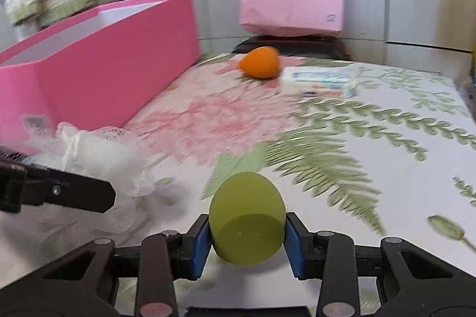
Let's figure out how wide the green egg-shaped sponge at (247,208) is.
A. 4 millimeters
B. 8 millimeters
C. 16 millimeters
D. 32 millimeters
D. 32 millimeters
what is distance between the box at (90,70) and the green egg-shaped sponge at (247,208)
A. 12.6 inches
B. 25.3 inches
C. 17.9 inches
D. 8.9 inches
D. 8.9 inches
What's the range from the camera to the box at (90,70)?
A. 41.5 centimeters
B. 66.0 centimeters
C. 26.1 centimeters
C. 26.1 centimeters
